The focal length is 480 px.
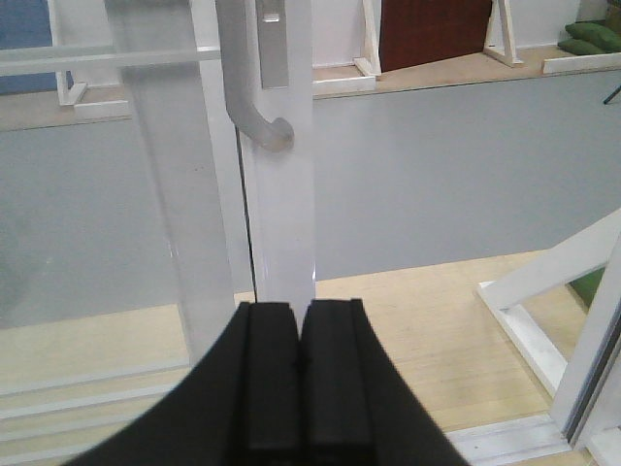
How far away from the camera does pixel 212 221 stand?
560mm

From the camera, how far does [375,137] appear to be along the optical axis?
7.598ft

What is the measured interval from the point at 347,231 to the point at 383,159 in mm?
571

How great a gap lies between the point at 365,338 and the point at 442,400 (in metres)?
1.09

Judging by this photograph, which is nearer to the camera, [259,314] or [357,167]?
[259,314]

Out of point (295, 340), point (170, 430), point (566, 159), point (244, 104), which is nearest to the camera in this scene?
point (170, 430)

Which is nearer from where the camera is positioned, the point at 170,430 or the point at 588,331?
the point at 170,430

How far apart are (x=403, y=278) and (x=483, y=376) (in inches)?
14.28

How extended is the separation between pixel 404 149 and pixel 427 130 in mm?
238

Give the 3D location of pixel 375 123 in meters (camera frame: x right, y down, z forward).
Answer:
(0.386, -0.457, 2.449)

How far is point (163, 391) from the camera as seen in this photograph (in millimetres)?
740

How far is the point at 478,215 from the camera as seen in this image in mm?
1730

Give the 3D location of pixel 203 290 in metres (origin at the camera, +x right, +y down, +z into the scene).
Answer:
(-0.125, 0.100, 0.615)

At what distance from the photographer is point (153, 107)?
1.557ft

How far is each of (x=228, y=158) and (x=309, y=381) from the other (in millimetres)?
450

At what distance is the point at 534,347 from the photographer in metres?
1.15

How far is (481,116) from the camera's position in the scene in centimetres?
245.8

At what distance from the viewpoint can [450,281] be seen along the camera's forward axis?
4.552 feet

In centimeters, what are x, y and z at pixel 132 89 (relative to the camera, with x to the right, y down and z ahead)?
(-16.2, -11.9, 46.3)

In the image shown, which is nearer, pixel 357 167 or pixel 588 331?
pixel 588 331

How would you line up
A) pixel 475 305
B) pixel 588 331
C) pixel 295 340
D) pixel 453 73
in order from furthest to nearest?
1. pixel 453 73
2. pixel 475 305
3. pixel 588 331
4. pixel 295 340

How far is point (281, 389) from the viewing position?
8.4 cm

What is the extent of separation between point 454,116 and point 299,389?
258.9 cm
